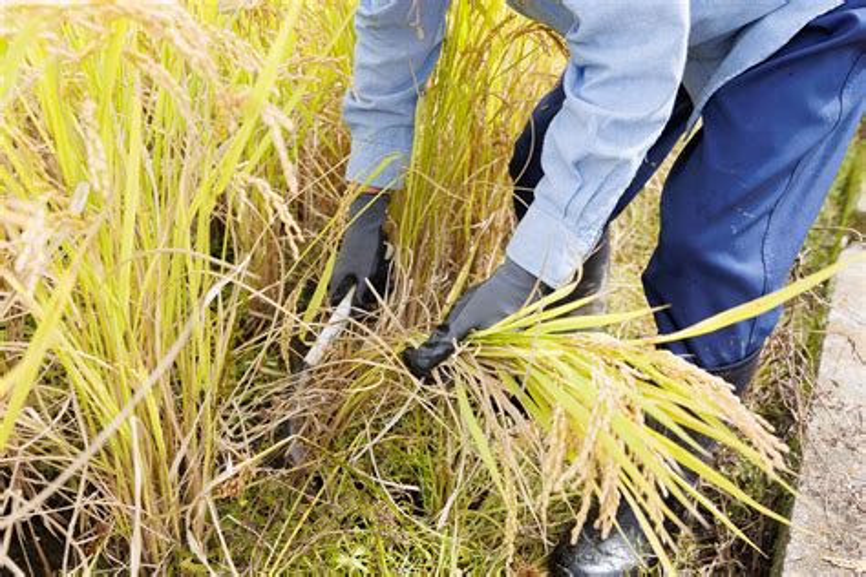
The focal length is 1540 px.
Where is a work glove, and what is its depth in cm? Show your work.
Location: (475, 314)
Opposite edges: (408, 367), (532, 274)
Span in pixels = sqrt((532 - 408)**2 + (367 - 274)**2) = 155 px
Real span ~ 17.0 cm
Depth = focal length * real span / span in pixels = 1540 * 17.0 / 155 = 168.9 cm
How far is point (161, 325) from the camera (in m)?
1.59
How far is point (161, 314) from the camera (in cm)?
158.6
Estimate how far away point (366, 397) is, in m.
1.84
